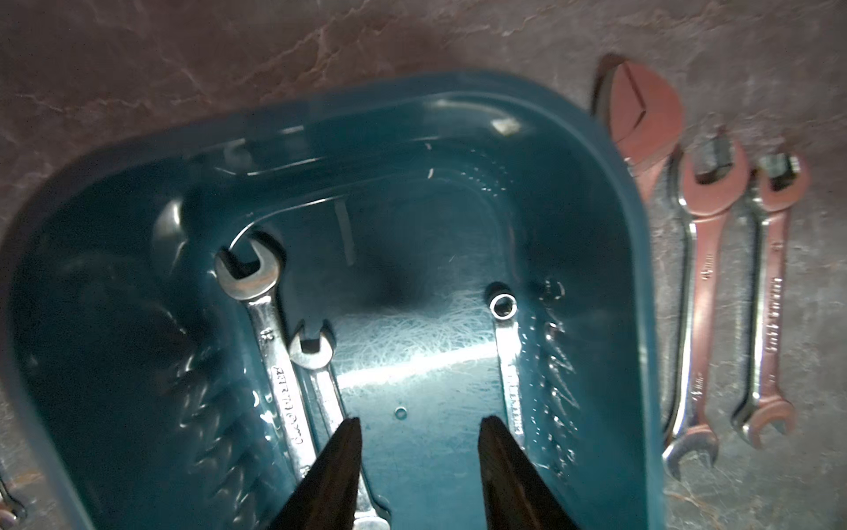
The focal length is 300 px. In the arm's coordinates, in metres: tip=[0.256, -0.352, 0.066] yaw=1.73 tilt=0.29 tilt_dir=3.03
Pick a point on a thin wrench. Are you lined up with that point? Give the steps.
Thin wrench: at (501, 302)
Going straight down, the gripper lands at: (412, 349)
Offset right in the picture ≈ 0.043 m
Offset up in the picture ≈ 0.021 m
Picture right, in the arm's axes = (cos(yaw), sin(yaw)) = (cos(1.73), sin(1.73)) = (-0.159, 0.987)
Picture up, in the arm's axes = (-sin(yaw), cos(yaw)) = (-0.987, -0.159)
Move = offset right × picture right + offset up × picture up = 0.043 × (-0.159, 0.987) + 0.021 × (-0.987, -0.159) = (-0.028, 0.039) m
Target = tip + move = (0.256, -0.352) + (-0.028, 0.039) = (0.228, -0.313) m
Length of the move = √((-0.028)² + 0.039²) = 0.048 m
Lined up (within 0.02 m)? 0.048 ≥ 0.02, so no
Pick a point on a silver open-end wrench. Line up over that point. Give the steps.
Silver open-end wrench: at (313, 361)
Going straight down, the gripper lands at: (412, 349)
Offset right in the picture ≈ -0.048 m
Offset up in the picture ≈ -0.002 m
Picture right, in the arm's axes = (cos(yaw), sin(yaw)) = (cos(1.73), sin(1.73)) = (-0.159, 0.987)
Picture up, in the arm's axes = (-sin(yaw), cos(yaw)) = (-0.987, -0.159)
Move = offset right × picture right + offset up × picture up = -0.048 × (-0.159, 0.987) + (-0.002) × (-0.987, -0.159) = (0.010, -0.047) m
Target = tip + move = (0.256, -0.352) + (0.010, -0.047) = (0.266, -0.399) m
Length of the move = √(0.010² + (-0.047)²) = 0.048 m
Lined up already (within 0.02 m)? 0.048 ≥ 0.02, so no
